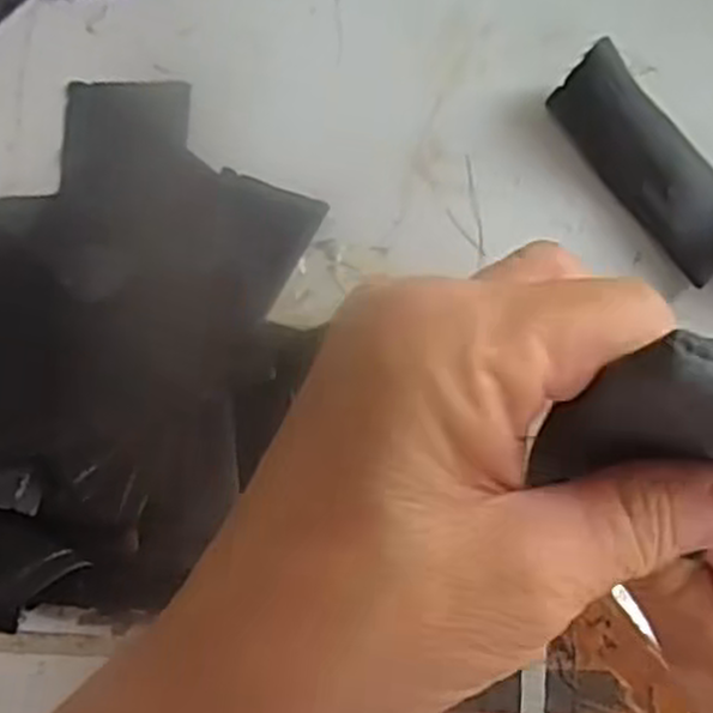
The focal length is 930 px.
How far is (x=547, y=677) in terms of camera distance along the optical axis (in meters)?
0.347

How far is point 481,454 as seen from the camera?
144 mm

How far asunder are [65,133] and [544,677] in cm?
31.6

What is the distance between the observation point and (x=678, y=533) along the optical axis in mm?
156

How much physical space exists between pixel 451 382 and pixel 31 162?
351mm

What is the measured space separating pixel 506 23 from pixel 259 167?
132mm

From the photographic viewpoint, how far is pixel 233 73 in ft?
1.458

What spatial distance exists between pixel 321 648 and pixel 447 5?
0.375 m

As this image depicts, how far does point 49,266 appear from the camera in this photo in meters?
0.403

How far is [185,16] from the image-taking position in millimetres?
454

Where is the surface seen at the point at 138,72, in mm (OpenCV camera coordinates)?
(-97, -124, 448)

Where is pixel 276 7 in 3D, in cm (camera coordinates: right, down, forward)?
(-3.5, -15.5, 45.5)

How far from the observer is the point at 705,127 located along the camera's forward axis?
42.6cm

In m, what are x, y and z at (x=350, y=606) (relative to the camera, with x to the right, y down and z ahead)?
(-0.001, 0.039, 0.138)

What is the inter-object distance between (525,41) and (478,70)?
25 mm

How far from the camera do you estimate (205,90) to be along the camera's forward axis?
1.453 feet

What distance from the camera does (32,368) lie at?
0.373 m

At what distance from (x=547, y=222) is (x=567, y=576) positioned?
0.293 m
